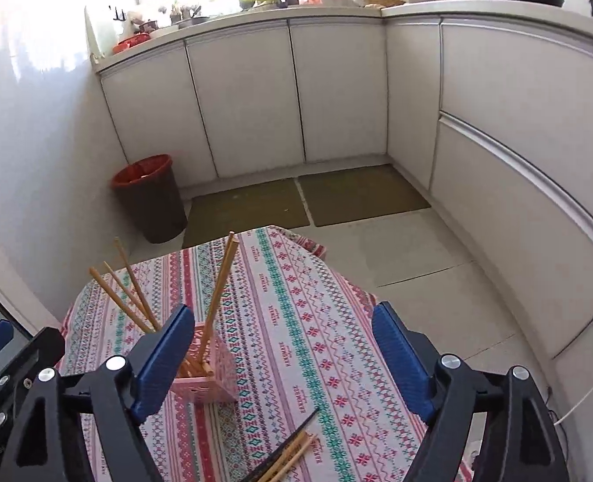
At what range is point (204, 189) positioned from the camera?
1216 mm

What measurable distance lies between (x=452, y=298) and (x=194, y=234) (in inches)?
37.52

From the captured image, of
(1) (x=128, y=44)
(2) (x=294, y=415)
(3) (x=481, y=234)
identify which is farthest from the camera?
(1) (x=128, y=44)

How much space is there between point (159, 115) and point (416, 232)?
1111 mm

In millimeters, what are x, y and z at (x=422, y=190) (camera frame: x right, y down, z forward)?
(539, -215, 1055)

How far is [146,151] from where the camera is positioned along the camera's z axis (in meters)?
1.022

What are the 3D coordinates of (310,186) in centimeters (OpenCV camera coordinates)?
(6.4, -24.9, 121.4)

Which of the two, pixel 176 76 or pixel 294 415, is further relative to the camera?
pixel 176 76

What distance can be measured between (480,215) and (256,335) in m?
0.697

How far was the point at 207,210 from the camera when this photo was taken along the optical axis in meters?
1.153

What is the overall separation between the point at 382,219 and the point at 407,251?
0.182m

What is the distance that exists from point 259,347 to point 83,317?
398 mm

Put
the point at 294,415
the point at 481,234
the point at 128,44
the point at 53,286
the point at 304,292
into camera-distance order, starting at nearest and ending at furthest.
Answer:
1. the point at 294,415
2. the point at 304,292
3. the point at 53,286
4. the point at 481,234
5. the point at 128,44

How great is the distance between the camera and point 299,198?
45.25 inches

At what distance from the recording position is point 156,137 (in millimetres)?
989

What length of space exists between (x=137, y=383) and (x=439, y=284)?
0.822 m

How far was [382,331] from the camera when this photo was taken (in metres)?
0.104

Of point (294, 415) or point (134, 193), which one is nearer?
point (294, 415)

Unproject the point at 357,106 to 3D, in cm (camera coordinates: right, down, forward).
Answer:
(27.0, -58.4, 105.5)

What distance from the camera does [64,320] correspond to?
410mm

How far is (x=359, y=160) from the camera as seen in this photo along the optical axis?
1245mm

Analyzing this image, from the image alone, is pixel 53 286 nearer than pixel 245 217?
Yes

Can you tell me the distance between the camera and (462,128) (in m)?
0.641
